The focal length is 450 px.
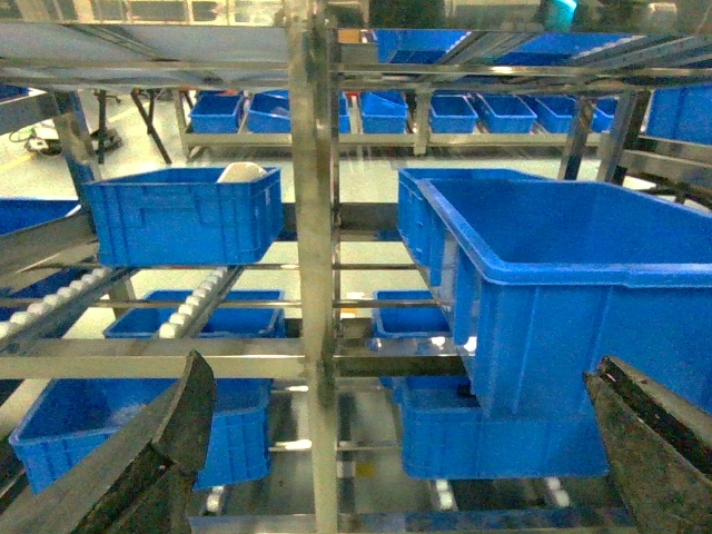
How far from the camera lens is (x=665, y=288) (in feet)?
1.297

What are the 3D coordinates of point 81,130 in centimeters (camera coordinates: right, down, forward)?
(-72.9, -37.3, 114.2)

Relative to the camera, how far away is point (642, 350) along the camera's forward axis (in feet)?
1.400

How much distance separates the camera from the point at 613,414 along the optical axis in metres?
0.094

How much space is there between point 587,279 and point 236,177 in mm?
945

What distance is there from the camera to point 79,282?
812 mm

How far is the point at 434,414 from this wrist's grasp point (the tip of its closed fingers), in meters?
0.796

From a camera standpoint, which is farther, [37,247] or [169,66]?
[37,247]

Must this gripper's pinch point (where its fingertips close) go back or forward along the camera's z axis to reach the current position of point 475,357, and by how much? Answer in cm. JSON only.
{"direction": "forward", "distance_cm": 37.5}

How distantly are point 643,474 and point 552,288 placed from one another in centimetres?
32.7

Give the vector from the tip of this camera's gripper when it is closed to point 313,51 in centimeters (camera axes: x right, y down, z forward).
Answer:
(-5.9, -23.0, 31.3)

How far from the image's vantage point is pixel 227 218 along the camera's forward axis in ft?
2.848

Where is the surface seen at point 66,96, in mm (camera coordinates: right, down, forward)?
(-740, -443, 1099)

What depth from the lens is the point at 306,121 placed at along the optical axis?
44.8 cm

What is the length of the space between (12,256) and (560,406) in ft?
3.535

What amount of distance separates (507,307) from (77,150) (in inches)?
47.53

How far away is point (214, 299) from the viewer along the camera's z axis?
2.655 feet

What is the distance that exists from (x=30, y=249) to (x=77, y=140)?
328 mm

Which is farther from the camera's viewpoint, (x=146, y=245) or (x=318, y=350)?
(x=146, y=245)

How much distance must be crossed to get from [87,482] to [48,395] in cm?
108.0

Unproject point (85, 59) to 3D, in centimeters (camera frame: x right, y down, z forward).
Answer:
(-36.8, -28.3, 58.2)

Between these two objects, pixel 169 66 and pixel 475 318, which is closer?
pixel 475 318

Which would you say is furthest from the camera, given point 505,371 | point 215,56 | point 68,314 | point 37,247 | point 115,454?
point 37,247

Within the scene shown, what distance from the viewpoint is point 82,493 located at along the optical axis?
6.3cm

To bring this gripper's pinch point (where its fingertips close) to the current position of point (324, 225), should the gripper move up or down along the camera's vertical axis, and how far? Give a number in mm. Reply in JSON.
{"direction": "up", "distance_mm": 80}

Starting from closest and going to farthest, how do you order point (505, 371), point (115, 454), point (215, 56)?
point (115, 454)
point (505, 371)
point (215, 56)

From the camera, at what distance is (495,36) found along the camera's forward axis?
483 mm
